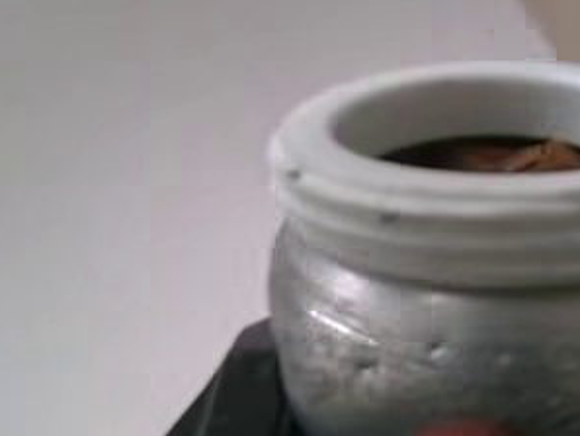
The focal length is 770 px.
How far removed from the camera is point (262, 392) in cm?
7.2

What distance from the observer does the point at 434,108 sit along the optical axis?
7.4 centimetres

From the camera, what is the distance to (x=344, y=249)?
0.197 ft

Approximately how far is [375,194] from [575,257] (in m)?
0.01

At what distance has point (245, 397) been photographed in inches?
2.83

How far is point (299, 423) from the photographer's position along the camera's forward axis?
69 mm

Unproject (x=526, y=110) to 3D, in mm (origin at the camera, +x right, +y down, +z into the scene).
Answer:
(23, -10, 73)

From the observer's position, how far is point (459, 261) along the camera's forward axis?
55mm

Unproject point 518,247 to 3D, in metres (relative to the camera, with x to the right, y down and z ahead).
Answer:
(0.016, 0.002, 0.054)

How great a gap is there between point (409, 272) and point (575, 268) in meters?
0.01

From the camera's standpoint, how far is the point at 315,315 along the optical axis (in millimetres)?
64

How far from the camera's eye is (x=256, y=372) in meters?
0.07

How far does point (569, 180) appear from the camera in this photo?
5.4 cm

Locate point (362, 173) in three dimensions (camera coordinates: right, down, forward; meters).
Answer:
(0.006, -0.003, 0.058)
